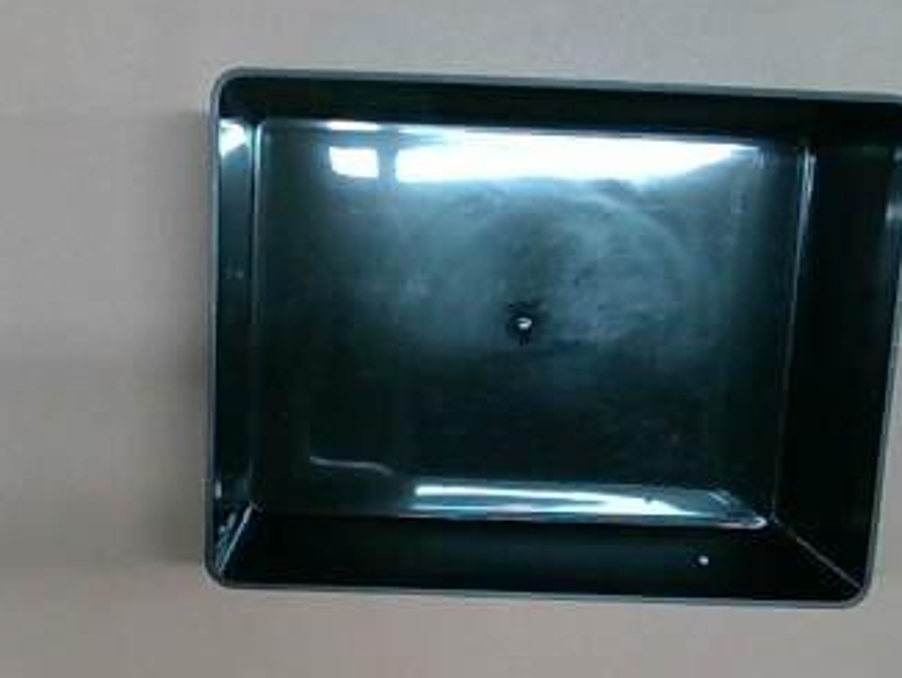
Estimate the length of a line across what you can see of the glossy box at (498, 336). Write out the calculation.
True size ≈ 33.1 cm
Opposite edges: (215, 327), (892, 349)
Size in the image = √((892 − 215)² + (349 − 327)²) = 677 px
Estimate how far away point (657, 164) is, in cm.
57.7
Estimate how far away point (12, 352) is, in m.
0.595
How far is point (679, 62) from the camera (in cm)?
56.7
